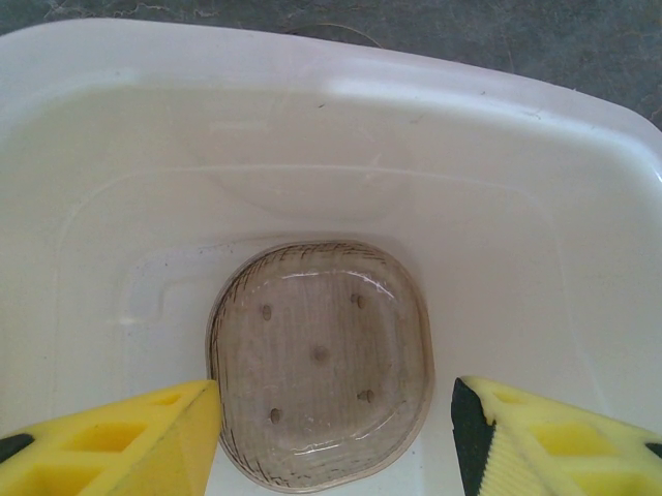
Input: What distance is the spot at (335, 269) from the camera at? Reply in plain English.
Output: 26.8 centimetres, roughly.
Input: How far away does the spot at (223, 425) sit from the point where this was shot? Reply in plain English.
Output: Roughly 23.2 centimetres from the viewpoint.
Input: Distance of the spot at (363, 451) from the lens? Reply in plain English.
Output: 26.1 centimetres or so.
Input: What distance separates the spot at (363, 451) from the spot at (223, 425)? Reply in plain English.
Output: Estimated: 9.3 centimetres.
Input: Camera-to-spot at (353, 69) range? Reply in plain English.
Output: I'd say 10.0 centimetres.
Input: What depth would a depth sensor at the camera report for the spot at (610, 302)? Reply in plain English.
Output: It's about 16.7 centimetres away.
